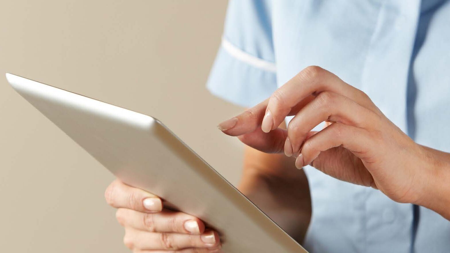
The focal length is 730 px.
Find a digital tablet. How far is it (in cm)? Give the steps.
Location: (157, 166)
Endpoints: (8, 73), (305, 251)
Apparent span = √((305 - 8)² + (251 - 73)²) = 346 px
Actual span ≈ 21.0 cm
Distance from the camera = focal length × actual span / apparent span = 730 × 21.0 / 346 = 44.3 cm
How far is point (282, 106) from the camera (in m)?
0.470
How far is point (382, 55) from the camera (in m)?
0.583
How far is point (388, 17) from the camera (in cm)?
57.9
